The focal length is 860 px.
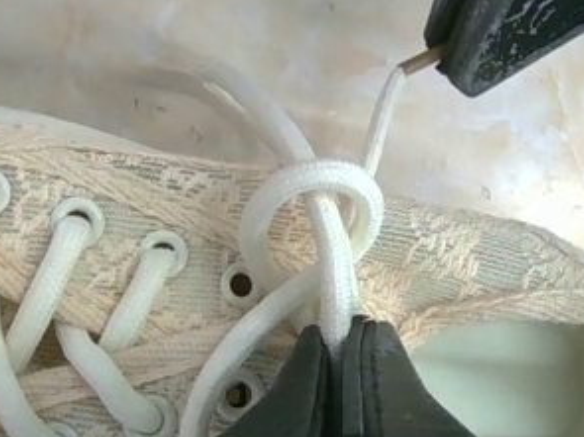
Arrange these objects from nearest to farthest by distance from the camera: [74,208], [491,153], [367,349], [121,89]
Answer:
[367,349] → [74,208] → [121,89] → [491,153]

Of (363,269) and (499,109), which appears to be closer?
(363,269)

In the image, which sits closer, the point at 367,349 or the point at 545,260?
the point at 367,349

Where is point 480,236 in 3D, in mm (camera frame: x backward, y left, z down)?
(-174, -39, 4)

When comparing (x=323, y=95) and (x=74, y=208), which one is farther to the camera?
(x=323, y=95)

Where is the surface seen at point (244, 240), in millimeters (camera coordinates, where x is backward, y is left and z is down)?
(-149, 8, 4)

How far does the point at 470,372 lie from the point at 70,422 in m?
0.084

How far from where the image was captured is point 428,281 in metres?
0.169

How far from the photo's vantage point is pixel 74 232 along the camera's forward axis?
0.147 m

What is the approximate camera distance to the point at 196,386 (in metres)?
0.143

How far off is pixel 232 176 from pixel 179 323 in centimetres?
2.9

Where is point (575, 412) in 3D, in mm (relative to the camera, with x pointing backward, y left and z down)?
(-188, -64, 44)

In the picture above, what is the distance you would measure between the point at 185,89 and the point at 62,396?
0.097 meters

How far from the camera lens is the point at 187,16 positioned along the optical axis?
0.219m

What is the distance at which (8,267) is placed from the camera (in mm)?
144

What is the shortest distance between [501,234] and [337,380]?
0.069 meters

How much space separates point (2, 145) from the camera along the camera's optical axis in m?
0.149

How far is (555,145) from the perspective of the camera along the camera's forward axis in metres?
0.265

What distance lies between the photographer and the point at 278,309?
0.146 m

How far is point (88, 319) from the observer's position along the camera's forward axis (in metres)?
0.147

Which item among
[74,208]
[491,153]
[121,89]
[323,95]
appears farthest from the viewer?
[491,153]

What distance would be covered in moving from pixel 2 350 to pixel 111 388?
18mm

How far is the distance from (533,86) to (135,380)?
6.76 inches
